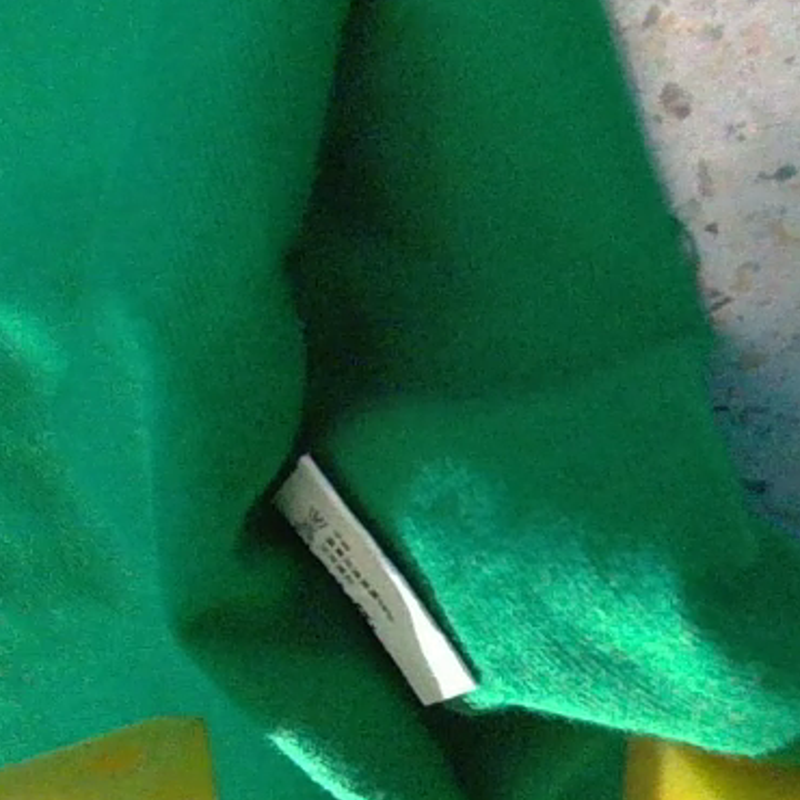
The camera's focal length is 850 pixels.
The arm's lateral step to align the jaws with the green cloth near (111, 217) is 0.033 meters to the left.
